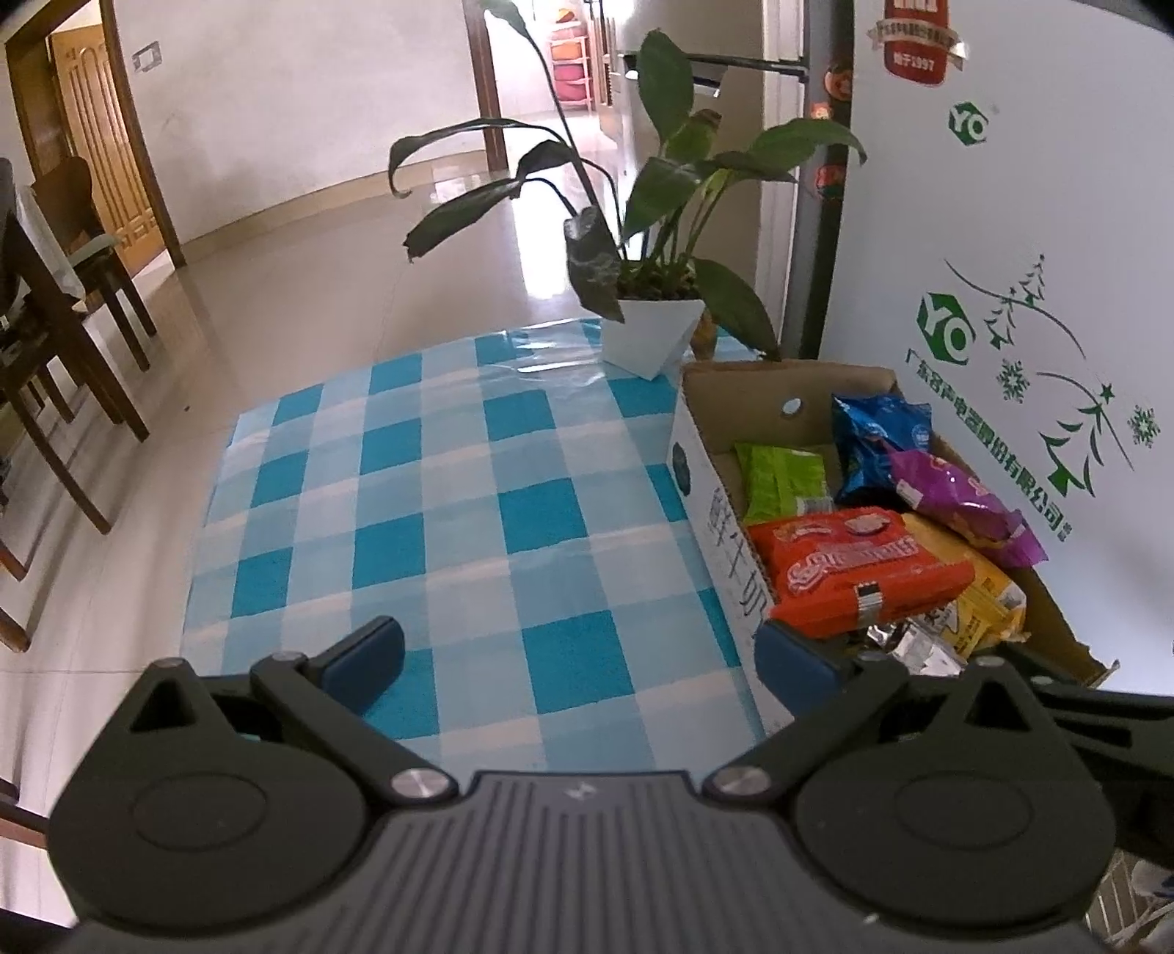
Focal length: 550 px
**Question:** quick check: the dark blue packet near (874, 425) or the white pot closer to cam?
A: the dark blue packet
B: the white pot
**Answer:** A

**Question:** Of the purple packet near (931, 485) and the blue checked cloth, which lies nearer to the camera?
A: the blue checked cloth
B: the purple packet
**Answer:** B

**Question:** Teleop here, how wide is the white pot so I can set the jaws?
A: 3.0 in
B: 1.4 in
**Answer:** A

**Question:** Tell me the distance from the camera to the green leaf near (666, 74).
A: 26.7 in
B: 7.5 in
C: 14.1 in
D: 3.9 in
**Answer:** C

